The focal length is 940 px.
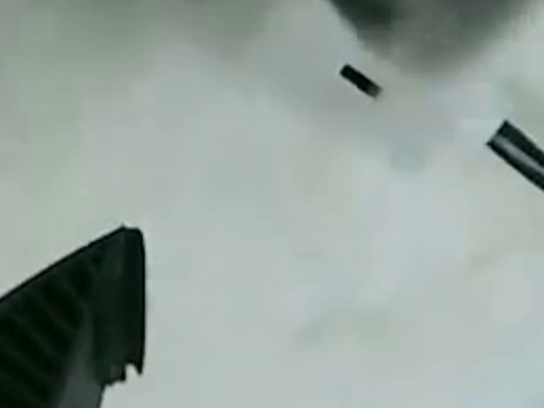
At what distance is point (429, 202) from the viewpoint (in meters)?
0.17

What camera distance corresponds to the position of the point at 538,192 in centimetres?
17.0

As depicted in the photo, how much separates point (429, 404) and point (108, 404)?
60mm

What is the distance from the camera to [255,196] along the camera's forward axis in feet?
0.53

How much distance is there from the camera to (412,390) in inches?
7.08

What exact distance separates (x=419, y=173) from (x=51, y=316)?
0.245 ft

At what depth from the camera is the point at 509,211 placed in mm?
170

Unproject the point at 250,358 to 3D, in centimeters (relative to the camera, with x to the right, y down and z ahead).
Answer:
(-0.4, 2.8, 17.1)

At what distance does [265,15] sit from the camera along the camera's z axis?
0.492 ft

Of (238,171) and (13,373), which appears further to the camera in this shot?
(238,171)

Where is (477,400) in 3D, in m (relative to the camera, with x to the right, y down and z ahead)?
(0.038, 0.036, 0.183)

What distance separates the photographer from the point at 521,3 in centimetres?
15.7

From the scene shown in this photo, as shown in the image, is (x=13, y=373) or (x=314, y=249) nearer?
(x=13, y=373)

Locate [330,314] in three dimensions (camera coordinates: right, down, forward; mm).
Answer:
(10, 20, 171)

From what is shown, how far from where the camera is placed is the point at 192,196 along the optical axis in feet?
0.52

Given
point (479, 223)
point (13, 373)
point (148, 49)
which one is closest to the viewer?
point (13, 373)

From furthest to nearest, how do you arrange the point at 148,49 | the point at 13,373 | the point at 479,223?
the point at 479,223 → the point at 148,49 → the point at 13,373

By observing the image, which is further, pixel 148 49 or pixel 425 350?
pixel 425 350

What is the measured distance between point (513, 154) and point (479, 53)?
19 millimetres

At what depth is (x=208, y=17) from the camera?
0.15m

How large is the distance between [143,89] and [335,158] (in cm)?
3.5

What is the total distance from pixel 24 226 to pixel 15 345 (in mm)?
50

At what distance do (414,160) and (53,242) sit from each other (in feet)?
0.21
